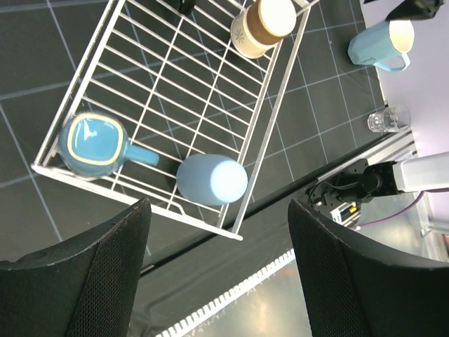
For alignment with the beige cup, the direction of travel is right.
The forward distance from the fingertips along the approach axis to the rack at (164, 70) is 337 millimeters.
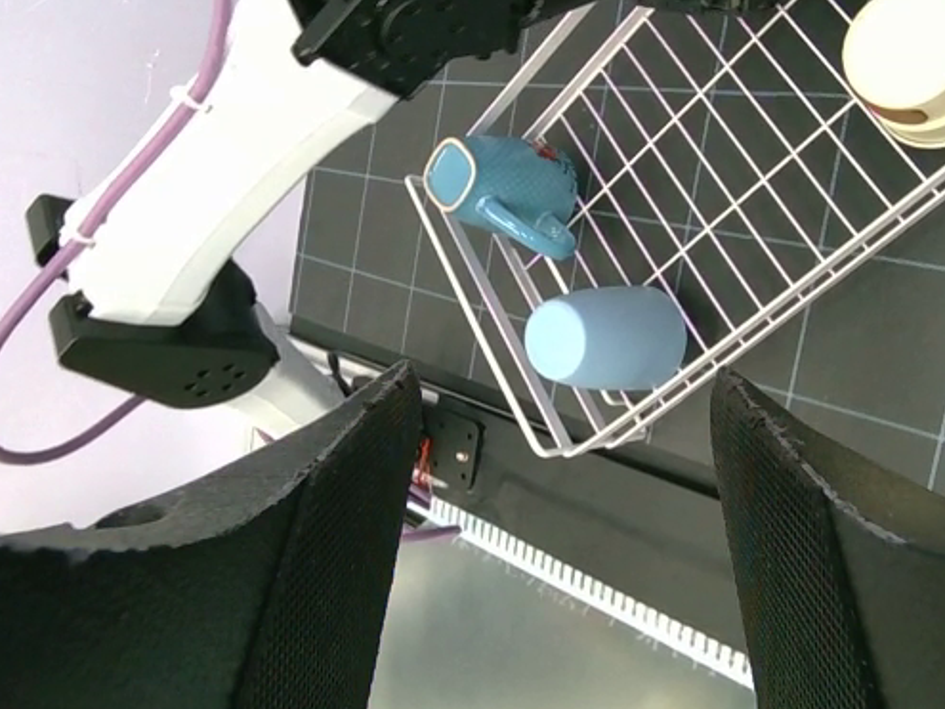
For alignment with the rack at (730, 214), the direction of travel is right.
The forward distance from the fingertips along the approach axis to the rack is 327 millimeters.
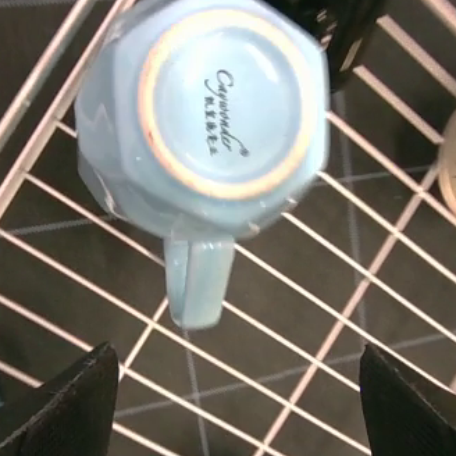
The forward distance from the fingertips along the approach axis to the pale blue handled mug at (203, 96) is 46 millimeters.
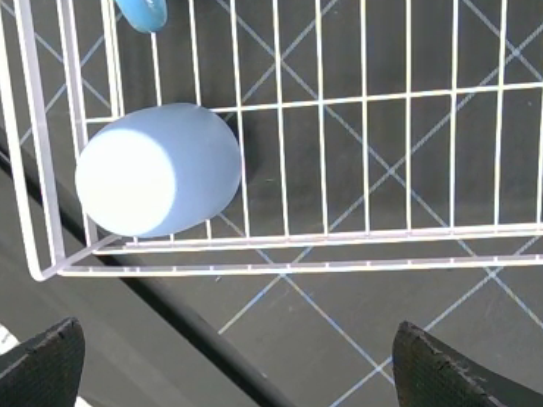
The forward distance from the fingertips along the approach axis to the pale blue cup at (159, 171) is 123 millimeters.
